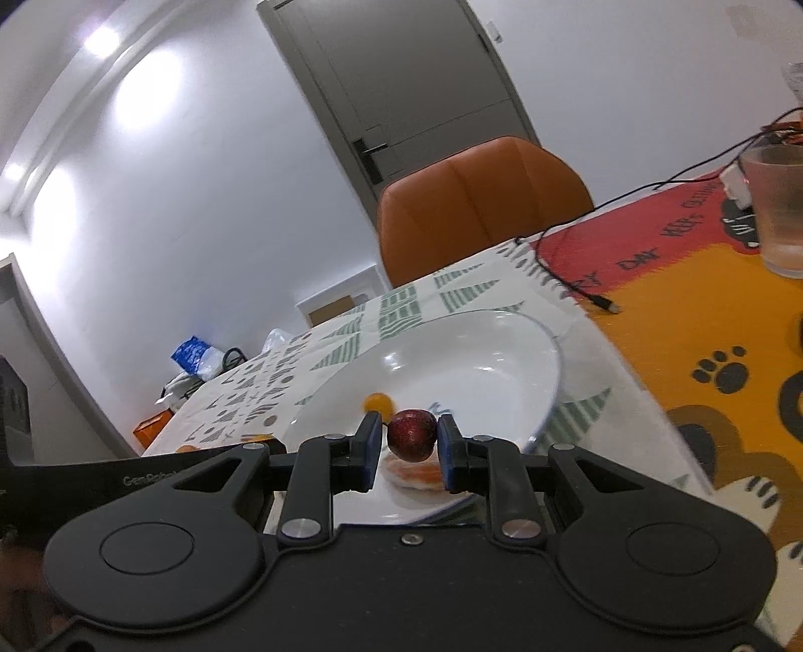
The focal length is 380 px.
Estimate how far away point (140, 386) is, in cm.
205.5
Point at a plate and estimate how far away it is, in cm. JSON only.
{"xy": [489, 367], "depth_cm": 27.0}
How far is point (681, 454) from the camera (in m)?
0.133
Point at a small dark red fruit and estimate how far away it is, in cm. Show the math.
Position in the image: (411, 429)
Endpoints: (411, 409), (411, 462)
Span in pixels = 462 - 409 = 53 px
Real span ≈ 1.9 cm
Depth = focal length · real span / span in pixels = 380 · 1.9 / 53 = 13.6 cm
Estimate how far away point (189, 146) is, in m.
1.485
